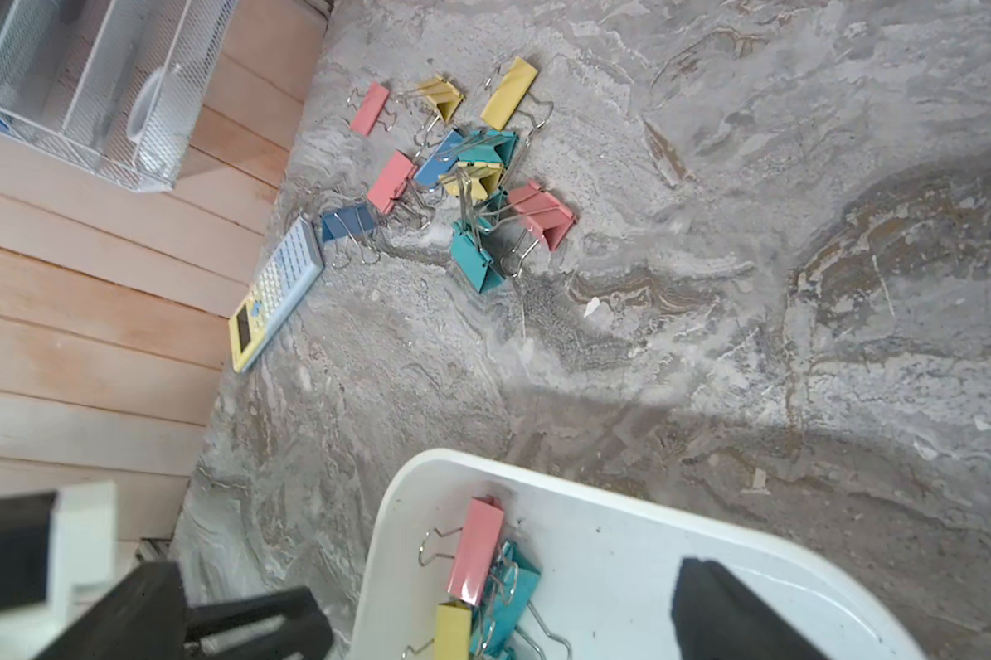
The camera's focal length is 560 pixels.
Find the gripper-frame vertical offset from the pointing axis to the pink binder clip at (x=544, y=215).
46 millimeters down
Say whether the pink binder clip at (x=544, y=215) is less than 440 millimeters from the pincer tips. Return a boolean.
True
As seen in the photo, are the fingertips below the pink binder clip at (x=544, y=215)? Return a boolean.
True
